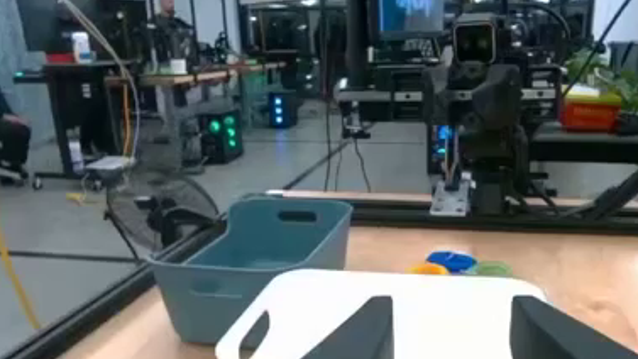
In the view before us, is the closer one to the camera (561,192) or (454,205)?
(454,205)

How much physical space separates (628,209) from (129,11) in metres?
4.186

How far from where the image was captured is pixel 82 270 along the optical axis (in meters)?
2.886

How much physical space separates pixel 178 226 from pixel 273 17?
456.1 centimetres

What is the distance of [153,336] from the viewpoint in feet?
1.655

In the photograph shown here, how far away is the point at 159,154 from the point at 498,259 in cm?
418.5

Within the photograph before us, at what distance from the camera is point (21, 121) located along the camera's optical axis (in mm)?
4015

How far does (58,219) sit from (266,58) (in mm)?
2280

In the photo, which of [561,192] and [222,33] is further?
[222,33]

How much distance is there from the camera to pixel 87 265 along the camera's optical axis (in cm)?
296.0

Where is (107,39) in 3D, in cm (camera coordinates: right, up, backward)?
(-137.0, 91.1, -390.0)

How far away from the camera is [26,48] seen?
4072 millimetres

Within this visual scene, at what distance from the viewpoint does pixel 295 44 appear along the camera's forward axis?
5086 mm

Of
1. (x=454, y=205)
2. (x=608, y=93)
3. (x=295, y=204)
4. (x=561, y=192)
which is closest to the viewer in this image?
(x=295, y=204)

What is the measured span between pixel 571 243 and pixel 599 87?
0.512m

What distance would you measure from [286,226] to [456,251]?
0.210 meters

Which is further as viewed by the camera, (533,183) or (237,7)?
(237,7)

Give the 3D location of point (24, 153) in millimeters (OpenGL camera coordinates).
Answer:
(-1997, 169, -4083)

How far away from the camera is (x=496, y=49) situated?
22.79 inches

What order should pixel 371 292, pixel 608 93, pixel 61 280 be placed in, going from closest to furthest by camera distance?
pixel 371 292, pixel 608 93, pixel 61 280

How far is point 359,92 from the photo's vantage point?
48.61 inches

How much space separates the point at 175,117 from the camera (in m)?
4.548

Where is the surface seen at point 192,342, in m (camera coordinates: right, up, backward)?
(-0.108, -0.142, -0.485)
